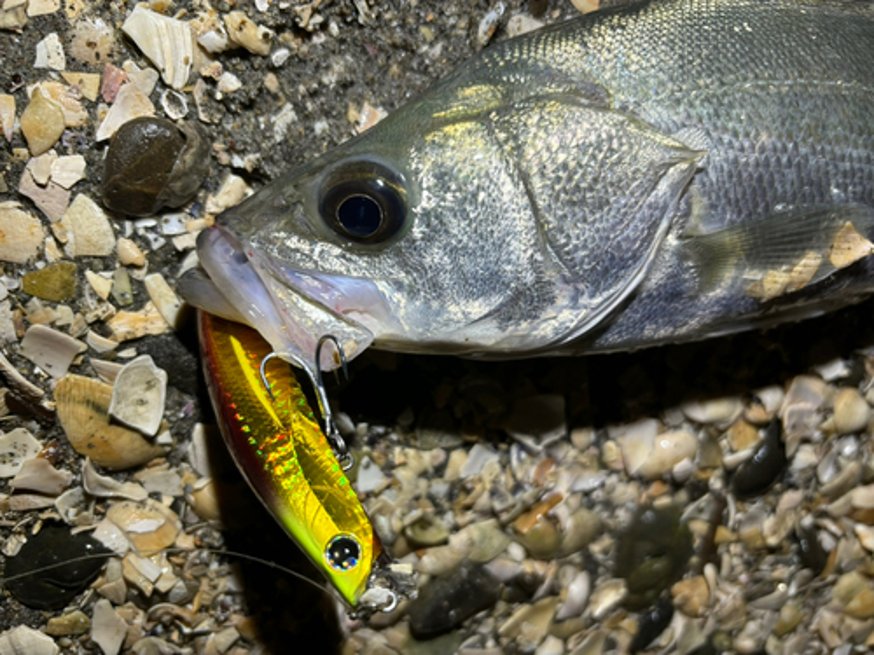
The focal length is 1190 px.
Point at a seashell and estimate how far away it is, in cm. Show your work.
Pixel: (98, 427)
Opposite edges: (58, 383), (137, 463)
Apparent span = sqrt((137 - 58)^2 + (463 - 383)^2) = 112 px
Actual span: about 2.3 cm
Depth = focal length * actual span / apparent span = 1190 * 2.3 / 112 = 24.4 cm
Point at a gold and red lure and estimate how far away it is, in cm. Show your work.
Pixel: (296, 465)
Opposite edges: (201, 311), (383, 608)
Apparent span = sqrt((383 - 201)^2 + (608 - 311)^2) = 348 px
Actual span: about 6.4 cm
Depth = focal length * actual span / apparent span = 1190 * 6.4 / 348 = 21.9 cm
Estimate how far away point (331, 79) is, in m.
0.25
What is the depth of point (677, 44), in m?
0.22
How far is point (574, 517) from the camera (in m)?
0.26
